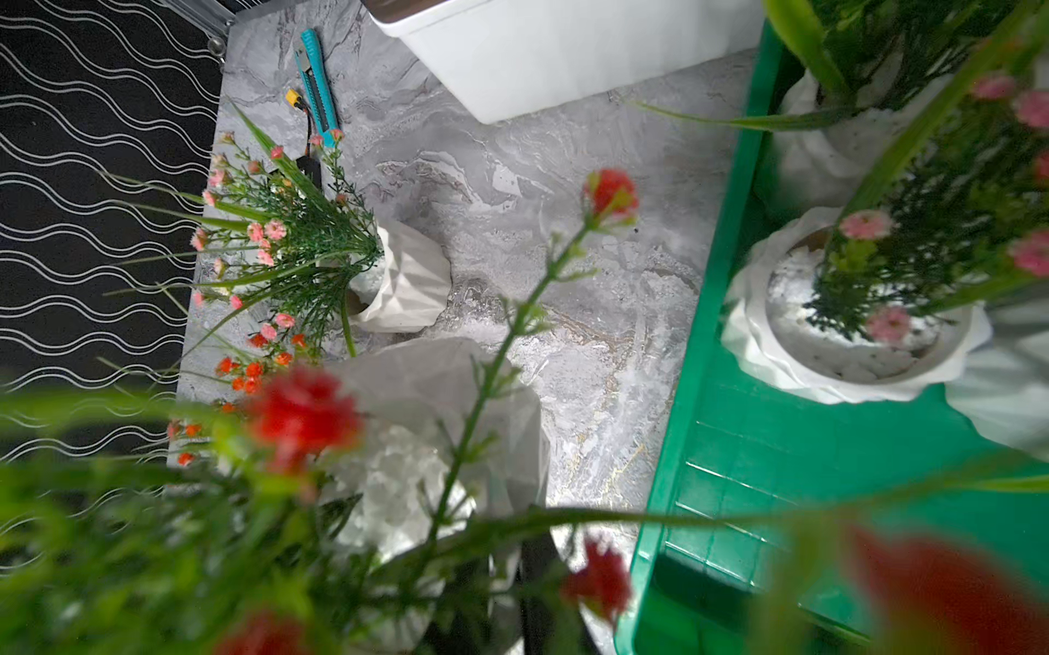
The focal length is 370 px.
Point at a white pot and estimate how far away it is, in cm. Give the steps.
Location: (410, 303)
Endpoints: (381, 332), (425, 236)
Apparent span = sqrt((425 - 381)^2 + (332 - 236)^2) = 106 px
Actual span: about 8.4 cm
Distance from the camera = focal length * actual span / apparent span = 370 * 8.4 / 106 = 29.3 cm
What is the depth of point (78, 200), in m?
0.464
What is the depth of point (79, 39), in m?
0.456
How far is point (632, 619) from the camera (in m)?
0.209
